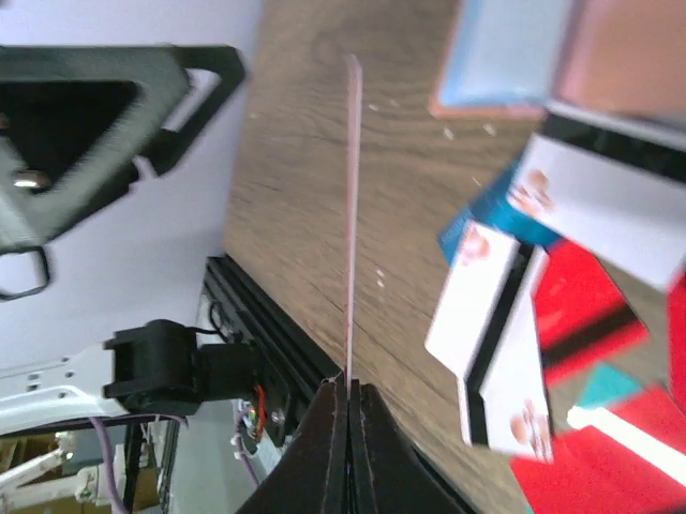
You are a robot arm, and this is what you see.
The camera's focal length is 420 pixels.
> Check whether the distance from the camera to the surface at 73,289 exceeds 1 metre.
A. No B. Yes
A
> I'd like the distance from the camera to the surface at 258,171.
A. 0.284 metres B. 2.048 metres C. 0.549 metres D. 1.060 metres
C
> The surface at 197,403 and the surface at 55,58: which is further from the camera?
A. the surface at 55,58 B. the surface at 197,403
B
